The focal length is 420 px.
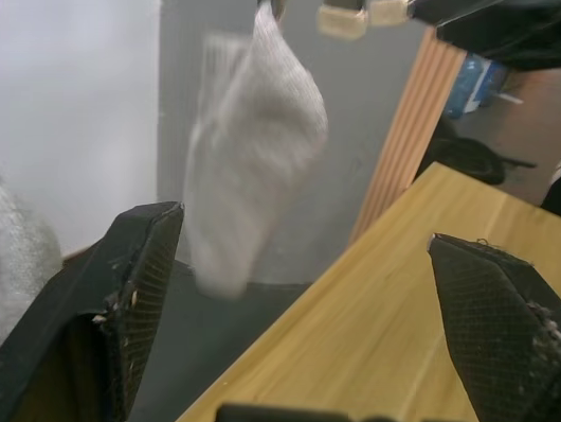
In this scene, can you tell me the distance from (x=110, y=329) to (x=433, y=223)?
17.42 inches

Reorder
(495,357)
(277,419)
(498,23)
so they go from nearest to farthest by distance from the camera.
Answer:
1. (277,419)
2. (495,357)
3. (498,23)

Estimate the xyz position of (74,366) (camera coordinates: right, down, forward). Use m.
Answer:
(-0.030, 0.023, 0.061)

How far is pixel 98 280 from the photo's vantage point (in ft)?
0.215

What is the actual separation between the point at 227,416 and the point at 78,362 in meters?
0.025

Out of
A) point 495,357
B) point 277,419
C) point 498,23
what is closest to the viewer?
point 277,419

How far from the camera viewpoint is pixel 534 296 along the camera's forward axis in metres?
0.072

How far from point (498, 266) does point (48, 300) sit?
7.9cm

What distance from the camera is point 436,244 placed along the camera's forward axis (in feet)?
0.344

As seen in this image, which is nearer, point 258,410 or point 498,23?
point 258,410

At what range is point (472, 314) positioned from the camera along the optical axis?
0.085 meters

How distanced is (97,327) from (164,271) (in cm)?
2.5

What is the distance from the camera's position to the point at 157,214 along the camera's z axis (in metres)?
0.084

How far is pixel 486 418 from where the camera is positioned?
0.077 metres

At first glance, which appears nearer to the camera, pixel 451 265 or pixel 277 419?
pixel 277 419

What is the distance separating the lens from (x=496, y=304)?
0.253 feet

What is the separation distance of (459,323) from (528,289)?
0.068 ft

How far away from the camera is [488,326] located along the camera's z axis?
0.079 m

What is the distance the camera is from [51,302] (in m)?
0.062

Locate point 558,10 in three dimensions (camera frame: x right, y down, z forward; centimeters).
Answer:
(8.2, -5.9, 12.1)

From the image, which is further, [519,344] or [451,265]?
[451,265]

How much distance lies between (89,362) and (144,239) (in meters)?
0.022

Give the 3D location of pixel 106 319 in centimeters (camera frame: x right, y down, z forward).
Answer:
(-2.6, 1.6, 6.1)
